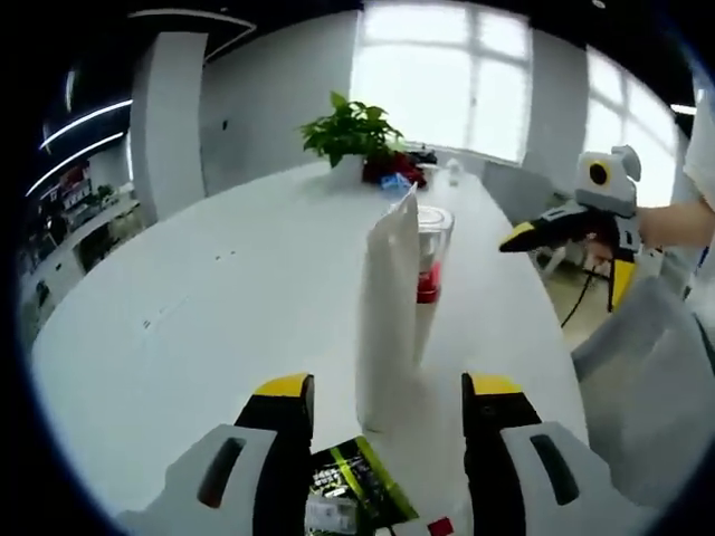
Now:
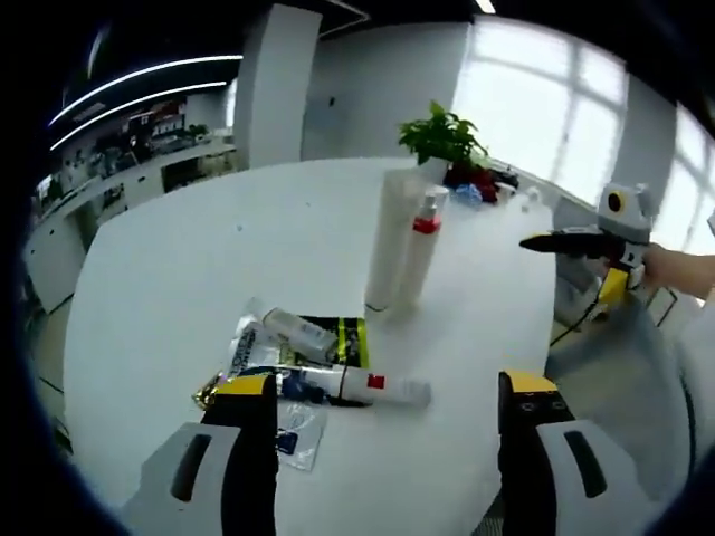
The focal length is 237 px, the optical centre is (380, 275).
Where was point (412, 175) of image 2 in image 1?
[414, 212]
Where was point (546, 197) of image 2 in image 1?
[466, 164]
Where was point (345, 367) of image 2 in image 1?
[390, 529]
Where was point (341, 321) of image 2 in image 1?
[335, 453]
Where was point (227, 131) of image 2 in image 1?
[131, 185]
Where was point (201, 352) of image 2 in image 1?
out of view
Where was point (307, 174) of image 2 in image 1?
[211, 215]
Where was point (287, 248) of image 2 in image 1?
[209, 345]
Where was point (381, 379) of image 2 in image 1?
[445, 522]
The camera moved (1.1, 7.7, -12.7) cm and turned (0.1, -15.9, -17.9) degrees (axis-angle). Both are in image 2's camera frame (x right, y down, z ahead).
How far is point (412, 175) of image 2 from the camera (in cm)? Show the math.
In image 1: (414, 212)
Lens distortion: small
Without the rotation = (414, 212) rotated by (-0.1, 15.9, 17.9) degrees = (505, 232)
Parallax in x = 505 - 412 = 93 px
Pixels from centre = 505 - 380 = 125 px
Depth = (focal length * move right - pixels from centre * move ahead) / parallax = (237 * 1.1 - 125 * (-12.7)) / 93 = (260.7 - (-1587.5)) / 93 = 1848.2 / 93 = 19.9 cm
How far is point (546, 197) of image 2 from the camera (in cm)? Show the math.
In image 1: (466, 164)
Lens distortion: too large to triangulate
Estimated depth ~ 166.2 cm
